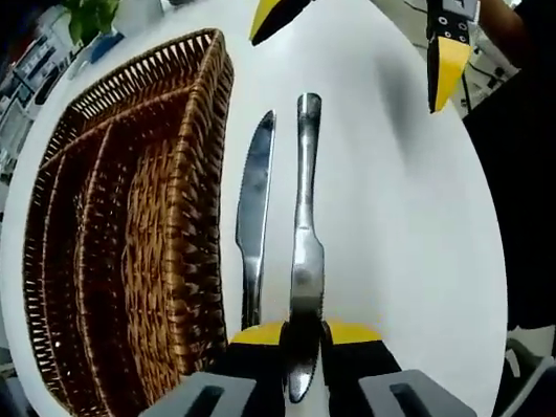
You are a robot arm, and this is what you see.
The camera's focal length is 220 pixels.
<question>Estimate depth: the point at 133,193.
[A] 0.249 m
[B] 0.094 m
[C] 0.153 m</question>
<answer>[C]</answer>
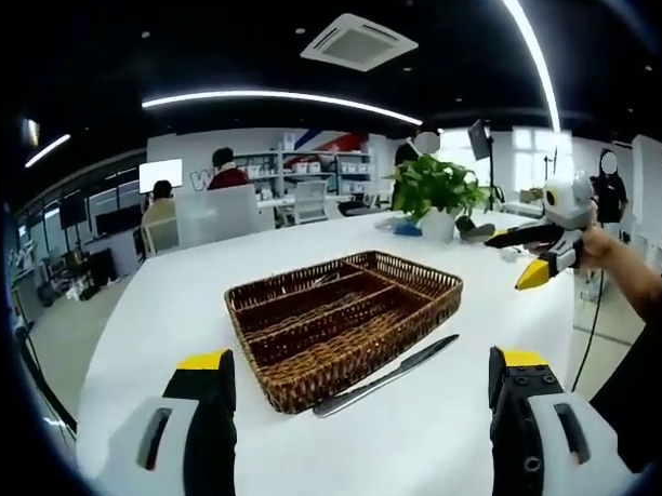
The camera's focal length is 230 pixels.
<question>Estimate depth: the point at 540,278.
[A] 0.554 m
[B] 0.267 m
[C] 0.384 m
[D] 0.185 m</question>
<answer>[D]</answer>
